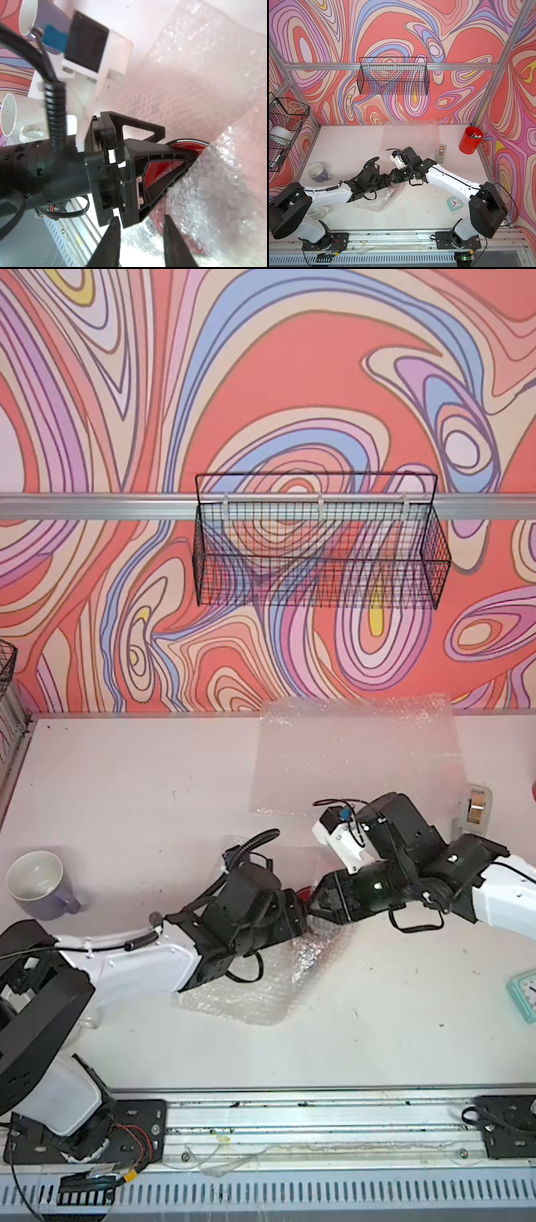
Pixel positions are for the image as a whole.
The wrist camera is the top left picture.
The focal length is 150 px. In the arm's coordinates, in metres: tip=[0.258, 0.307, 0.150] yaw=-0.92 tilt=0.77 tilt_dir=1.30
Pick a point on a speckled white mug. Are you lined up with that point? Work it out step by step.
Speckled white mug: pixel (21, 115)
Spot straight below the gripper: (194, 187)
Error right in the image ≈ -0.325 m
Error up in the image ≈ 0.114 m
Image right, in the arm's axes = (cos(yaw), sin(yaw)) = (cos(-0.92), sin(-0.92)) = (0.606, -0.796)
Image up, in the arm's axes = (-sin(yaw), cos(yaw)) = (0.796, 0.606)
Move = error right × image right + error up × image up = -0.325 × (0.606, -0.796) + 0.114 × (0.796, 0.606) = (-0.106, 0.328) m
Target = tip + move = (0.258, 0.307) + (-0.106, 0.328) = (0.152, 0.635) m
Length of the move = √((-0.106)² + 0.328²) = 0.345 m
Lined up (within 0.02 m)? 0.345 ≥ 0.02, so no
